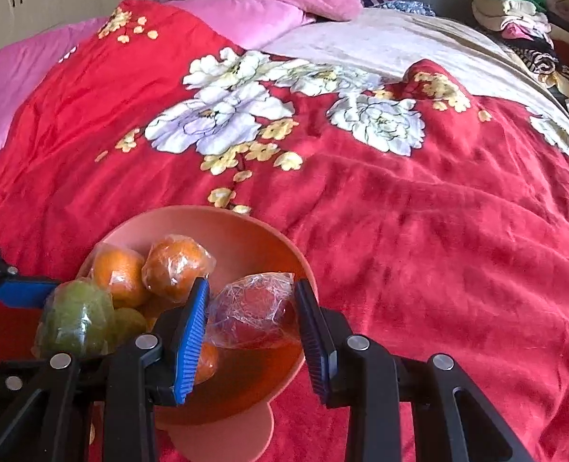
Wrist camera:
* **farther from viewpoint the point at (274, 30) vs the point at (423, 103):** the point at (274, 30)
* **the point at (423, 103) ↔ the point at (422, 18) distance:** 47 inches
* **the point at (358, 328) / the point at (265, 379) distance:** 2 inches
* **the point at (274, 30)–the point at (308, 426) distance:** 29 inches
* **the point at (358, 328) or the point at (265, 379) farther away:** the point at (358, 328)
